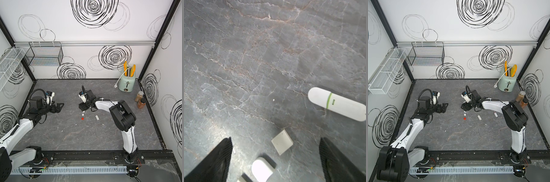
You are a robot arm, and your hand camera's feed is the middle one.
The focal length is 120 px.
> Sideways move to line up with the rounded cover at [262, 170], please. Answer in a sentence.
To be in line with the rounded cover at [262, 170], the fingertips should slide 1.5 centimeters to the left.
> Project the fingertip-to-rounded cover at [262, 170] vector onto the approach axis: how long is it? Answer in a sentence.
The rounded cover at [262, 170] lies ahead of the gripper tips, along the gripper axis, by 0.6 centimeters.
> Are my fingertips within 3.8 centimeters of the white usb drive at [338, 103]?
No.
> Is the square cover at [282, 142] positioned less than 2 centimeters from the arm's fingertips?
No.
